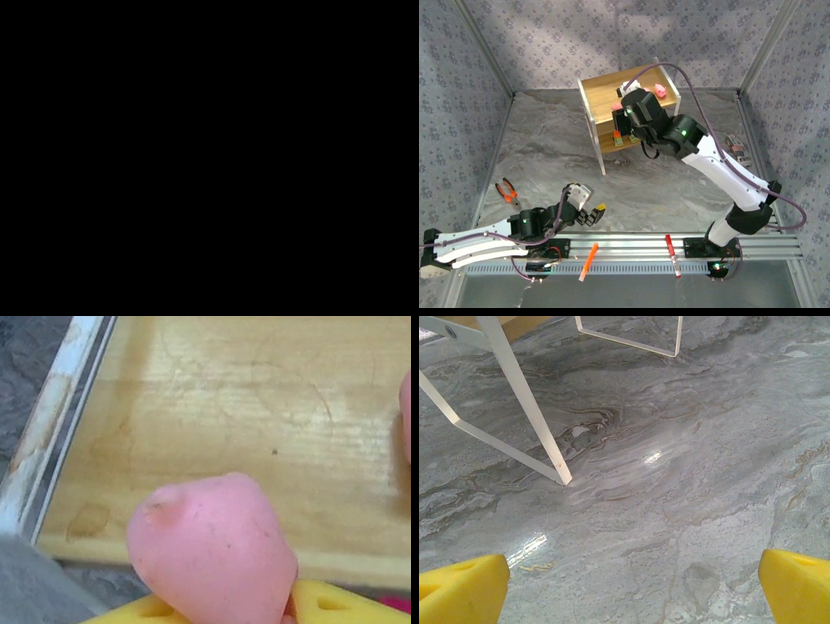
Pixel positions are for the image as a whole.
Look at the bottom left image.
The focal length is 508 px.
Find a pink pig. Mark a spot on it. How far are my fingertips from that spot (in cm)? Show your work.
Where the fingertips would meet: at (246, 606), depth ≈ 9.3 cm
Pink pig: at (213, 584), depth ≈ 7.2 cm
Ahead = object depth - fingertip depth = 7.2 - 9.3 = -2.1 cm
Right of the fingertips ≈ -0.5 cm
Down from the fingertips ≈ -1.1 cm
Total distance = √(ahead² + right² + down²) = √((-2.1)² + (-0.5)² + (-1.1)²) = 2.4 cm
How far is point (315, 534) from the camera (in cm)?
15.8
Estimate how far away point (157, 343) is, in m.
0.214
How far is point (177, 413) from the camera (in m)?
0.191
